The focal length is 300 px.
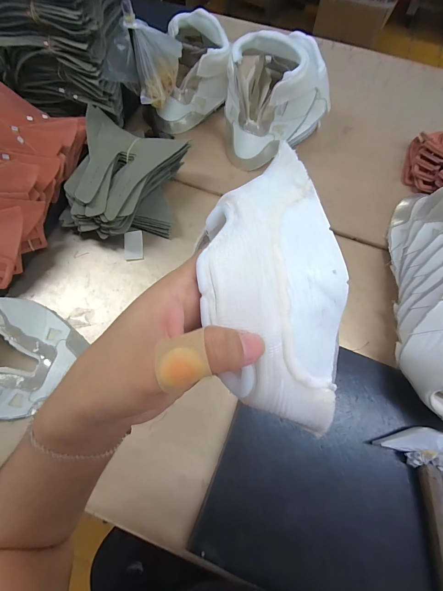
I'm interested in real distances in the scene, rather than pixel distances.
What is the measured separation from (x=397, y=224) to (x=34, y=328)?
0.62 m

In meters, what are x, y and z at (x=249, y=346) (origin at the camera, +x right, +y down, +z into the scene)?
(0.013, 0.024, 0.141)

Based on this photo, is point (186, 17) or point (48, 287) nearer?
point (48, 287)

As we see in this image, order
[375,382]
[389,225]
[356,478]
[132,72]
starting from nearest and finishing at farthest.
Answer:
[356,478], [375,382], [132,72], [389,225]

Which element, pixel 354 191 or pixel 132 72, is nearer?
pixel 132 72

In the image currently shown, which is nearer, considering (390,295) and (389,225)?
(390,295)

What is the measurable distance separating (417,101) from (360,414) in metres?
0.69

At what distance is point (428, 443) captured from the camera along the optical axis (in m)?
0.38

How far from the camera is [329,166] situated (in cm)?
57.2

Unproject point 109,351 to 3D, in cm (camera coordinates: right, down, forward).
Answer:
(-5.3, 2.7, 14.2)

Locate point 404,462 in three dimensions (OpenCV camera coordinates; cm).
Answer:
(23.5, 21.5, 38.1)

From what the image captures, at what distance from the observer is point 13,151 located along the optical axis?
1.504 ft

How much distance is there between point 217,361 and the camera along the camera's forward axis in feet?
0.41

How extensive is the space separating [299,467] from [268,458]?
0.04 metres

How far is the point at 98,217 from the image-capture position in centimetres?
46.3

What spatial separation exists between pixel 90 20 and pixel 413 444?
0.70 m

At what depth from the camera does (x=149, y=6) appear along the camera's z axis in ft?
6.16

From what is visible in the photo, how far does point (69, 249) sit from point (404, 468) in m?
0.60

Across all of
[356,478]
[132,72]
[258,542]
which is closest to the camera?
[258,542]

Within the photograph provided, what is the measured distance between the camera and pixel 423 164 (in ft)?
1.78

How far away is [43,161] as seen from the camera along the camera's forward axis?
0.44 metres

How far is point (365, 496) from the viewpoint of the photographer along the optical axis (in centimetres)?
37.6

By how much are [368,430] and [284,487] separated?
5.43 inches
